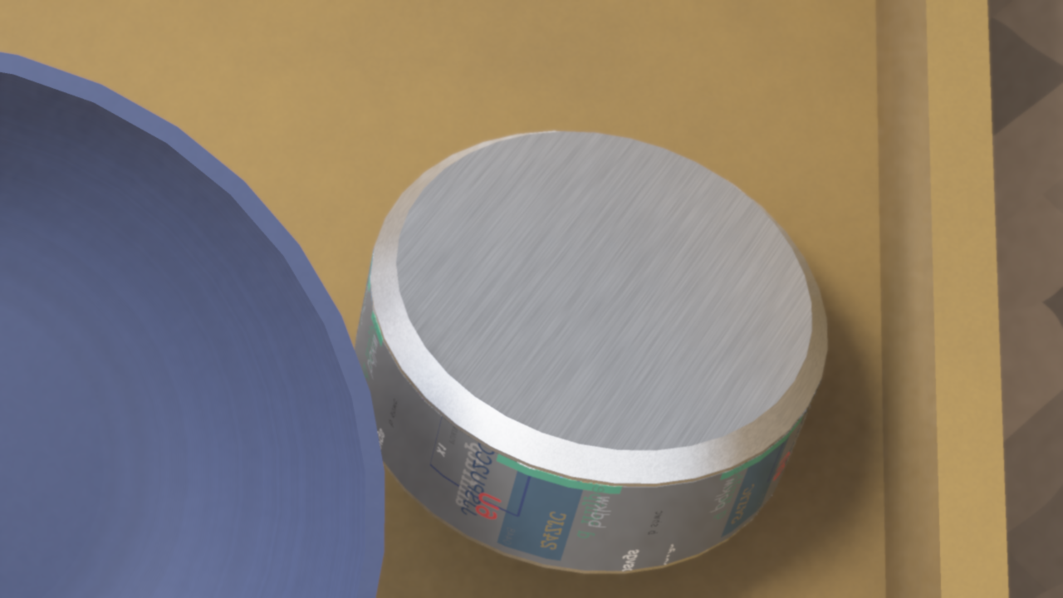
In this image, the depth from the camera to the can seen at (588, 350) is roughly 464 mm.
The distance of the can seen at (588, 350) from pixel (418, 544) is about 65 mm.
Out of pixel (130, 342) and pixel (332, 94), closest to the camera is pixel (130, 342).
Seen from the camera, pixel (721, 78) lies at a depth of 544 mm.
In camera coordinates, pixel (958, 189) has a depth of 455 mm.
